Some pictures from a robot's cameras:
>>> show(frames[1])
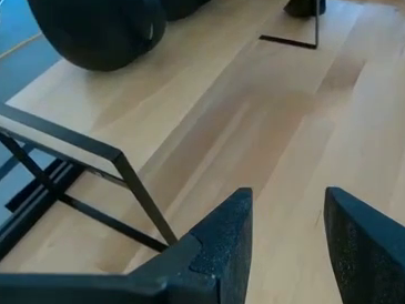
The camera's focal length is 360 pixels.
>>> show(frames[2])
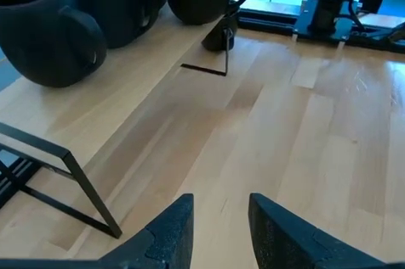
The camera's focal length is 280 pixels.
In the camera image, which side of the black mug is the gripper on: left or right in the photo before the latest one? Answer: right
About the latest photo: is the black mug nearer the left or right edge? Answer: left
